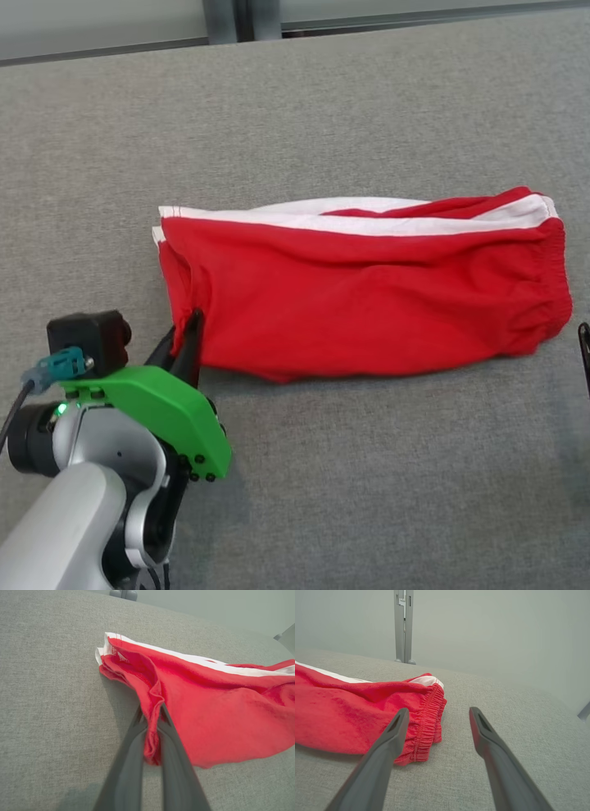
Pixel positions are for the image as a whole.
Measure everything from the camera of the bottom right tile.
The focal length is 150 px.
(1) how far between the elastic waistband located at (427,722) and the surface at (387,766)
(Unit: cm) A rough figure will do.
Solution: 10 cm
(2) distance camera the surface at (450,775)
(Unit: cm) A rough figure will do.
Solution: 18 cm
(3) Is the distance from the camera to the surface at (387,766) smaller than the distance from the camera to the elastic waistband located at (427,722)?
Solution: yes
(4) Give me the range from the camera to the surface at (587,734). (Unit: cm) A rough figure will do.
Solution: 29 cm
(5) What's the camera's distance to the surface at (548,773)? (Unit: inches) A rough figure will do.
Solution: 8 in
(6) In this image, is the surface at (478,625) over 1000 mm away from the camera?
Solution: no
